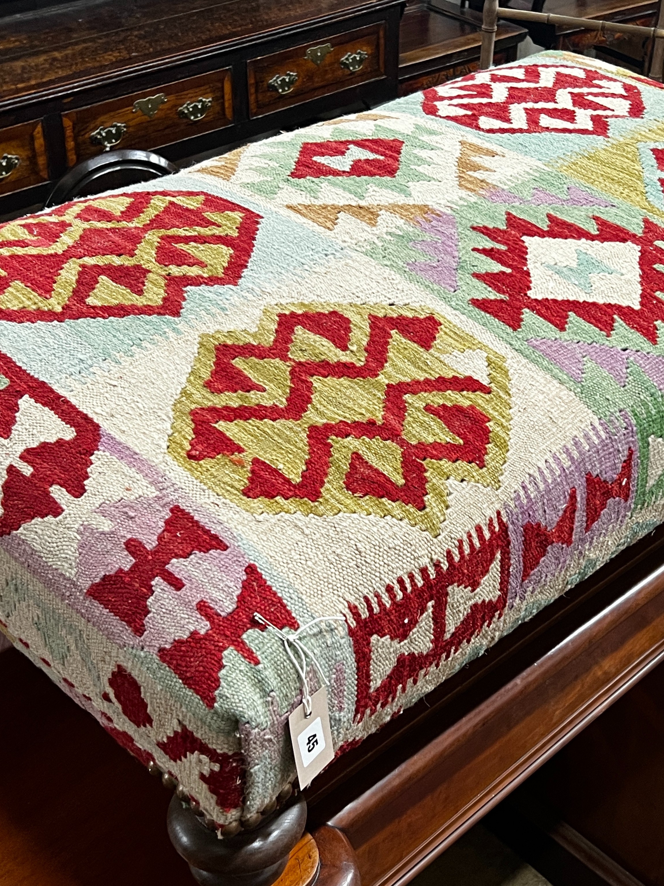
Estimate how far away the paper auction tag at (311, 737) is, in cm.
49.9
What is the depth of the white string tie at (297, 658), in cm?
48.0
